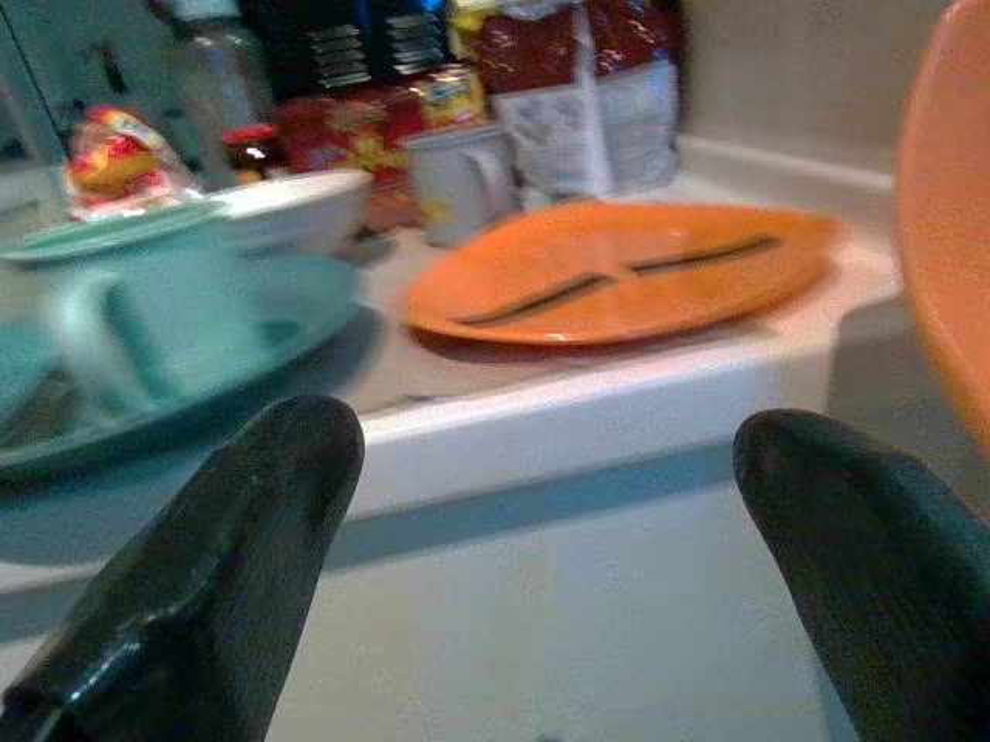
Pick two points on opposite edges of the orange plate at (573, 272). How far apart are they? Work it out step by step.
Physical size: about 20.9 cm
Edges: (426, 272), (820, 272)
Size in pixels = 820 - 426 = 394 px
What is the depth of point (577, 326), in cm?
27.1
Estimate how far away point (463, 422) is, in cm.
23.6
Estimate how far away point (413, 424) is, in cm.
23.7
